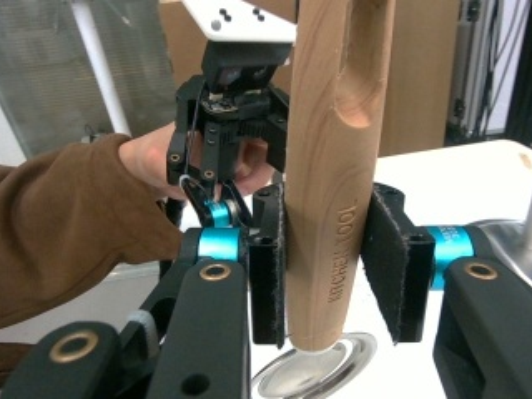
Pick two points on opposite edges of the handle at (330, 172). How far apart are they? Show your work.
Real size ≈ 2.1 cm
Edge pixels: (286, 168), (372, 177)
Apparent size = √((372 − 286)² + (177 − 168)²) = 86 px
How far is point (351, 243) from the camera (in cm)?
9.8
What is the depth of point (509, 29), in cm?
117.4
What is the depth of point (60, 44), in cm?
219.2
